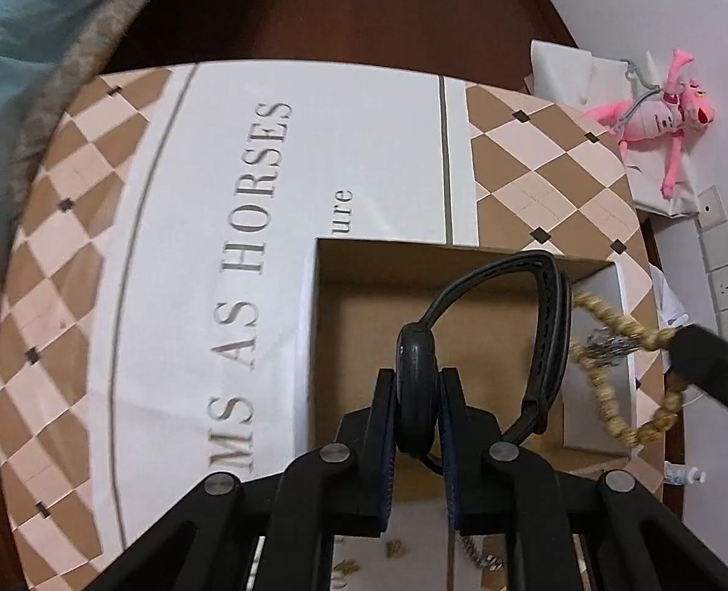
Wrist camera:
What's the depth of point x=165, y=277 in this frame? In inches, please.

9.1

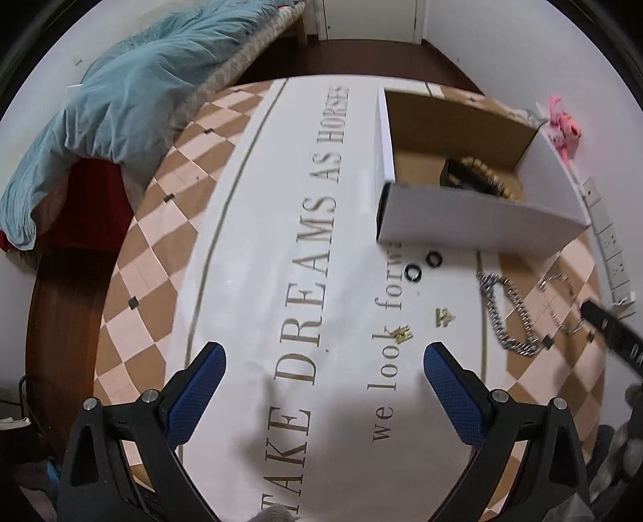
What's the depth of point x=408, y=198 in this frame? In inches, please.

5.2

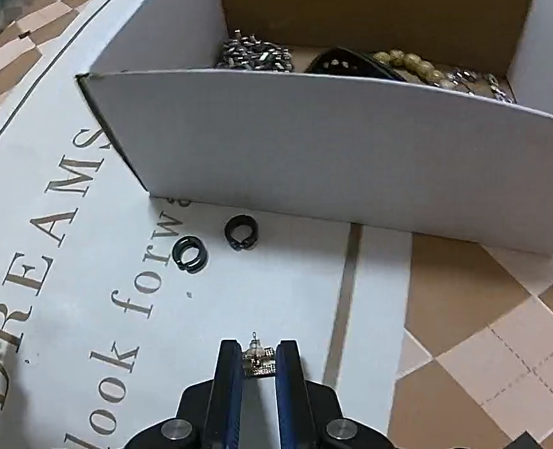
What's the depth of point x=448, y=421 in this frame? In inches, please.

4.4

